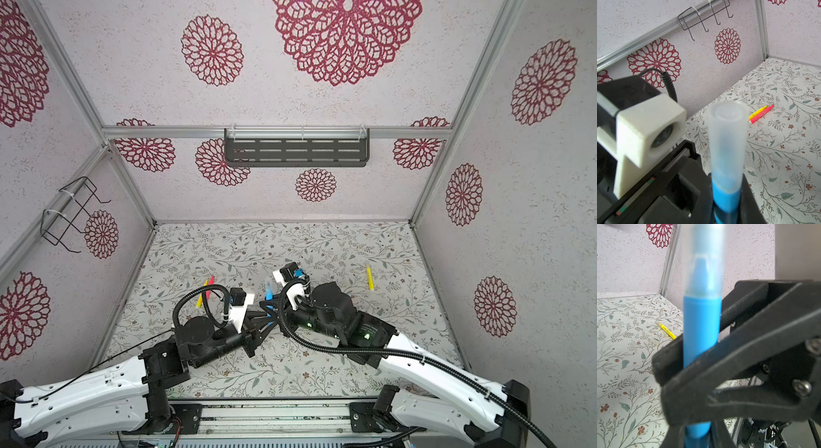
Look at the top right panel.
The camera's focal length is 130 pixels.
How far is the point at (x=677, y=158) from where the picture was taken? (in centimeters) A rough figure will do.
That's 14 centimeters.
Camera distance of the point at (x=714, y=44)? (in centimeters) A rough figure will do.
Maybe 64 centimeters.
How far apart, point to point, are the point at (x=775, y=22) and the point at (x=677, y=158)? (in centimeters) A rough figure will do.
I get 79 centimeters.
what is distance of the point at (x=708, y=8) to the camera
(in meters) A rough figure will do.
I'd estimate 0.54 meters.
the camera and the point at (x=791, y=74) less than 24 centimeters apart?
nope
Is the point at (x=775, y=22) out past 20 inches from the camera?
yep
